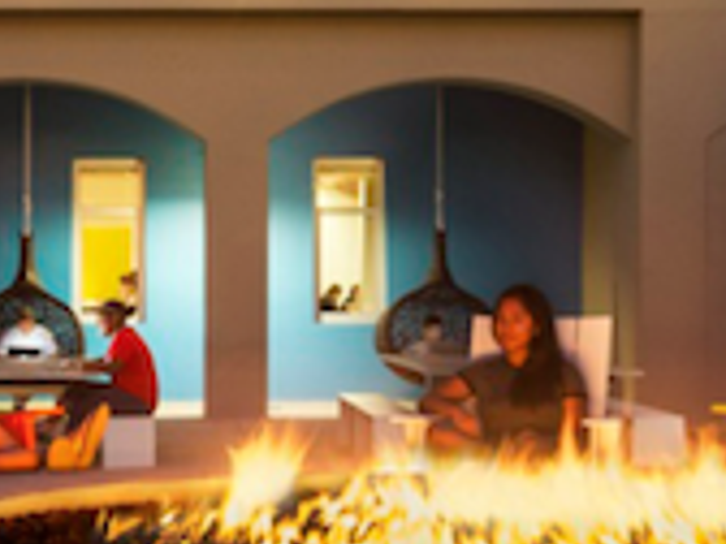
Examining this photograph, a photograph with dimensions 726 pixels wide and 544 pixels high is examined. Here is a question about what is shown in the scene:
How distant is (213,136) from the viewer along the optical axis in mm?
13948

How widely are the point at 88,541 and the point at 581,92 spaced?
9558 millimetres

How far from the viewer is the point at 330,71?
13.9 meters

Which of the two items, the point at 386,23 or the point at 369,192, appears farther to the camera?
the point at 369,192

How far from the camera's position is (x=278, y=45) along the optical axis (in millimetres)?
13876

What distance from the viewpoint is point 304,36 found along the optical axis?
45.5 feet

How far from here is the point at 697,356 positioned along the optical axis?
45.9 ft

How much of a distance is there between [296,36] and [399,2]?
765 mm

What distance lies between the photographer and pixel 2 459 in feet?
27.8

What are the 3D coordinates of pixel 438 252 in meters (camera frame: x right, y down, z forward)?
(0.60, -0.16, 16.53)

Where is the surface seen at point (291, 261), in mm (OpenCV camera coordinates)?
(-611, -95, 17002)

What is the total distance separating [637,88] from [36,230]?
17.9ft

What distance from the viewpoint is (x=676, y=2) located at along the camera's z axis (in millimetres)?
13862

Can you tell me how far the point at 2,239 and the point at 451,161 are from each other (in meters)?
3.80

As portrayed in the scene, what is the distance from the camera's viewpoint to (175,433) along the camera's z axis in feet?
29.3

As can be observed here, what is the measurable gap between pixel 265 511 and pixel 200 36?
8.92 metres

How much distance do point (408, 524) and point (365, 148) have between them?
40.1 ft

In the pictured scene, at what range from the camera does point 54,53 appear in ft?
45.1

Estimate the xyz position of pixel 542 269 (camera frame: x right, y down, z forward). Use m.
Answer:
(1.46, -0.03, 16.84)
